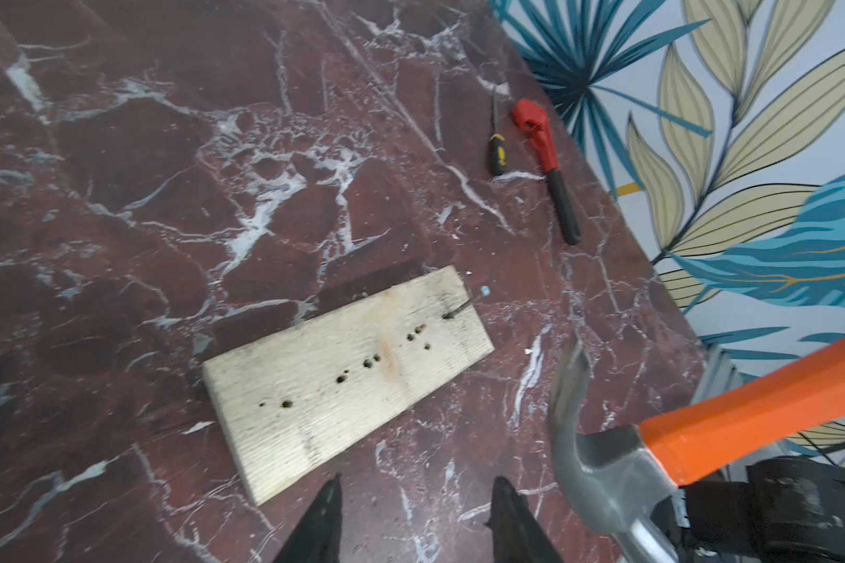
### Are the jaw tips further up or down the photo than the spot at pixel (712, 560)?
Up.

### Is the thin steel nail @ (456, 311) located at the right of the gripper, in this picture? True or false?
True.

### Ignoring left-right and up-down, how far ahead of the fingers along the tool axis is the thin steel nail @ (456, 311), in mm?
192 mm.

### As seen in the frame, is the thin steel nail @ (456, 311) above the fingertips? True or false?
True.

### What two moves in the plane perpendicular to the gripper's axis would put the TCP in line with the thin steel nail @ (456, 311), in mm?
Right by 34 mm, down by 58 mm.

